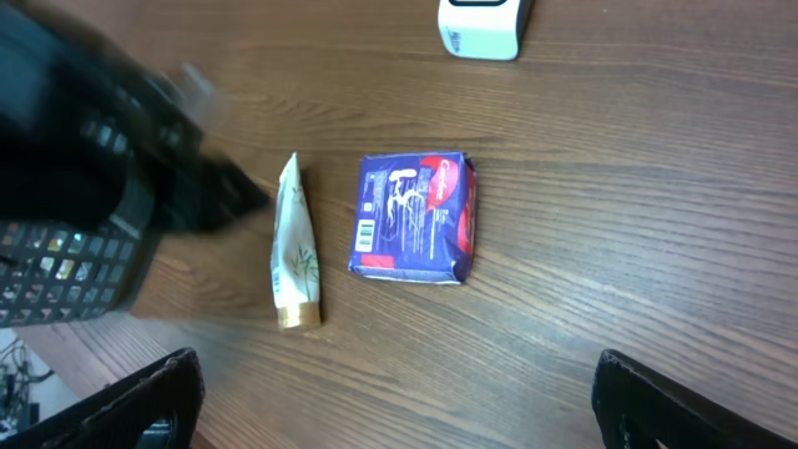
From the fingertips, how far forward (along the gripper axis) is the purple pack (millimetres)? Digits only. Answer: 307
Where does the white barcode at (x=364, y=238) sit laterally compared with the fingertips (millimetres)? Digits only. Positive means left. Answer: +34
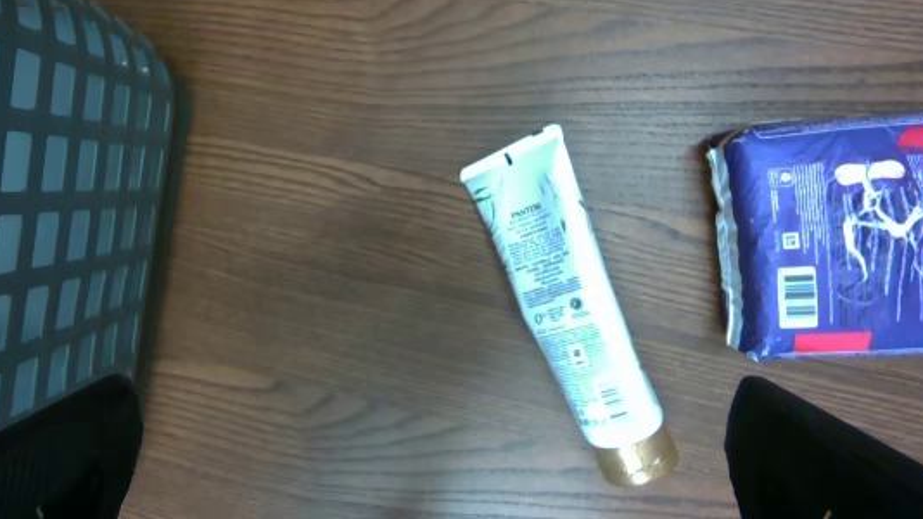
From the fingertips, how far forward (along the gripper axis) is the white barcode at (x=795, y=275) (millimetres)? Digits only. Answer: 182
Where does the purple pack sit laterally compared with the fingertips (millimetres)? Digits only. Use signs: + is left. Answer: -221
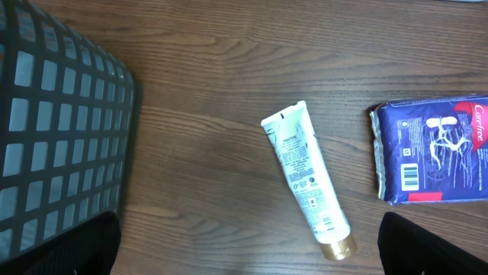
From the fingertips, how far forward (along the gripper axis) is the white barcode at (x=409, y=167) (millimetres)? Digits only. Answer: 182
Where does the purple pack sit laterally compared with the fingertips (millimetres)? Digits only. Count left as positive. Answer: -221
